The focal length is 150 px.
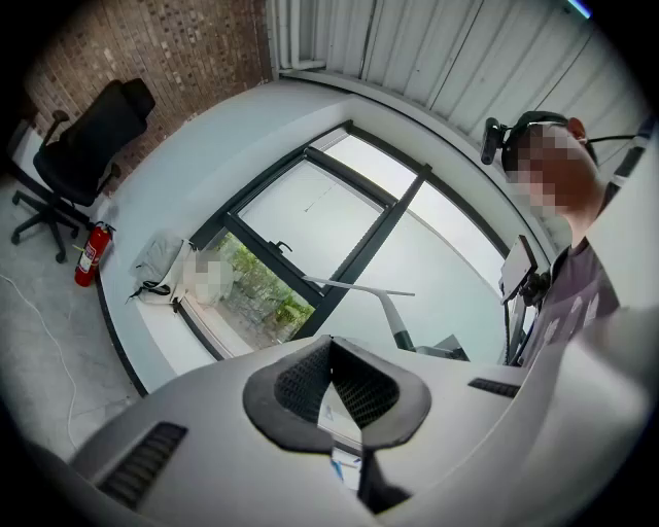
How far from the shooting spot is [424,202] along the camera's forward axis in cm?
119.5

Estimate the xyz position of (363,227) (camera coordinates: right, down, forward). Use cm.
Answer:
(24.4, -23.6, 108.1)

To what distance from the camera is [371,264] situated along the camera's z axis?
973 millimetres

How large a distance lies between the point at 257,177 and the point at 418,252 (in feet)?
4.20

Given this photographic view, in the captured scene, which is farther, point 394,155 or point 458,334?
point 394,155

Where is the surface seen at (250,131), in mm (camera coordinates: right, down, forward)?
(-462, -761, 693)

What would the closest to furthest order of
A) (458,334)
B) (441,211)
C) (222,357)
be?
1. (222,357)
2. (458,334)
3. (441,211)

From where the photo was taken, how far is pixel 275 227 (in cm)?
102.5

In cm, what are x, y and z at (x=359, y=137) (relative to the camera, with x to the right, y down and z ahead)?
(31.1, -128.0, 134.2)

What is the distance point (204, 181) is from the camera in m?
0.68

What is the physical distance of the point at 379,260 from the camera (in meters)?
0.99

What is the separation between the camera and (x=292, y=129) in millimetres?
910

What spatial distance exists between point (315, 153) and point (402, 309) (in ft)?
4.32

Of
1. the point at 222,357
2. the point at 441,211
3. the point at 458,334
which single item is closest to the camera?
the point at 222,357

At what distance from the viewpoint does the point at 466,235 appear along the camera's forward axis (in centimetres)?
117.2

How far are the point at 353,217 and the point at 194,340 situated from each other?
1327 millimetres

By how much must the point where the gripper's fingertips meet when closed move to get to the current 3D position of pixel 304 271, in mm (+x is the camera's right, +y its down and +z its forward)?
(-168, 11, 852)

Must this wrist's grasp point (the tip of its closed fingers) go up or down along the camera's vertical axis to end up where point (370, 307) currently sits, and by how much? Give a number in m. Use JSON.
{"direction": "down", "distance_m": 0.224}

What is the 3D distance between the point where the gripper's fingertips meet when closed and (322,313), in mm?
717

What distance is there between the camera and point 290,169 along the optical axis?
1113mm

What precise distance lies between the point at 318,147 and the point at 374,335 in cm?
155.1

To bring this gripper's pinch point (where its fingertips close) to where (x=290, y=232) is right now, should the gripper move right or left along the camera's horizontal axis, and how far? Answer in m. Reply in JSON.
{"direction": "left", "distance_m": 0.272}

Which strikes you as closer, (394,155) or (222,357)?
(222,357)

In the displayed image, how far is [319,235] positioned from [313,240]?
0.06 meters

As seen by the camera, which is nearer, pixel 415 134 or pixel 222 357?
pixel 222 357

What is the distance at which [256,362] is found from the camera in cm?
6.4

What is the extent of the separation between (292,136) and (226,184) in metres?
0.61
